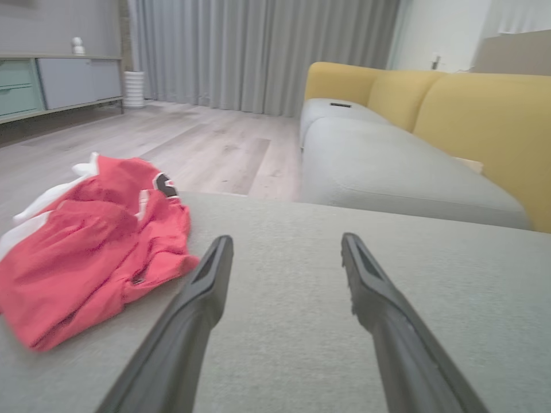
how much behind the spot at pixel 315,354 is the spot at pixel 227,46
A rough figure will do.
Answer:
3.3 m
What's the camera depth reading for the spot at pixel 148,135? A rough figure will do.
Answer:
2.2 m
Compute the depth of the spot at pixel 318,138 in camera coordinates. A rough figure will do.
Answer:
1.2 m
What's the spatial distance between the spot at pixel 315,354 and the spot at pixel 318,138? A rough figure will do.
Answer:
1.1 m
distance camera the spot at pixel 299,307
A rough figure will do.
Answer:
0.3 m
Using depth, how far is the spot at pixel 227,46 from the spot at pixel 148,135? A rough figure will do.
Answer:
1.9 m
Does the spot at pixel 535,124 or the spot at pixel 161,155 sit farther from the camera?
Answer:
The spot at pixel 161,155
